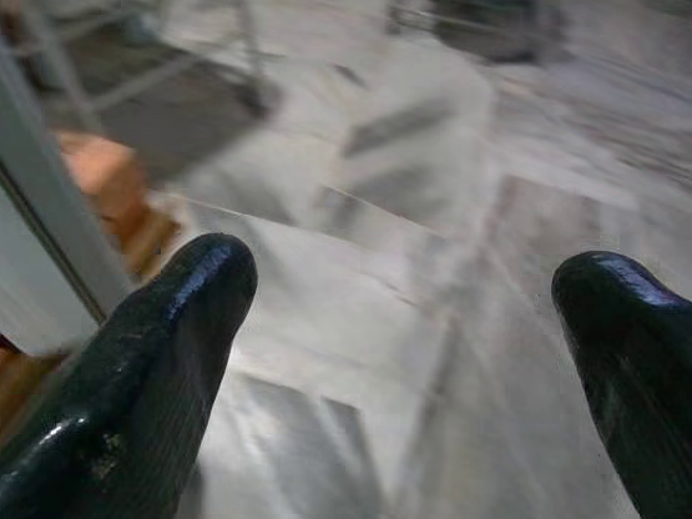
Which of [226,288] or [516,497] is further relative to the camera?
[516,497]

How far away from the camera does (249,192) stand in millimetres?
1029

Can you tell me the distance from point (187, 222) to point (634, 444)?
0.970m

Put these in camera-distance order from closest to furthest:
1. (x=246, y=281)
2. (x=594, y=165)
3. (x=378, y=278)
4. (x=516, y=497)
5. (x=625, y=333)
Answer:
1. (x=625, y=333)
2. (x=246, y=281)
3. (x=516, y=497)
4. (x=378, y=278)
5. (x=594, y=165)

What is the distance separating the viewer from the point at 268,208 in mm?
1006

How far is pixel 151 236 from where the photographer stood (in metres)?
0.897

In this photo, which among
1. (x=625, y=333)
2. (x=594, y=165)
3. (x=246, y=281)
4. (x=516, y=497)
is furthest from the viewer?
(x=594, y=165)

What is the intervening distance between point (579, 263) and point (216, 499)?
73.3cm

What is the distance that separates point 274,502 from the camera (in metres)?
0.711

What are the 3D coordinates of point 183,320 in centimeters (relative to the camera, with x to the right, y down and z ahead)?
(-2.3, 0.9, 7.3)

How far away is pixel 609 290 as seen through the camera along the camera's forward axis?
0.084 m

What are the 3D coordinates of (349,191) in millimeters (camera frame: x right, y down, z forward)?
(8, -141, 1046)

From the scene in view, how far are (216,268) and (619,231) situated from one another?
1114 mm

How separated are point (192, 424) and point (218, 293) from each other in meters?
0.022

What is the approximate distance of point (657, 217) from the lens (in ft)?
3.486

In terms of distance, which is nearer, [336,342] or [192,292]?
[192,292]

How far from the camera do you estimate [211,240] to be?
0.102m

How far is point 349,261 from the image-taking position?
945 millimetres

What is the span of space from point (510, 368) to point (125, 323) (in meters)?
0.852

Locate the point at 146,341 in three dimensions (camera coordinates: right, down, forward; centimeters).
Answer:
(-2.5, 1.0, 6.5)

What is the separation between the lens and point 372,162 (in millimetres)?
1103

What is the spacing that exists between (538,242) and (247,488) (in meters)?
0.693

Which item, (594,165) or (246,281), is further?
(594,165)
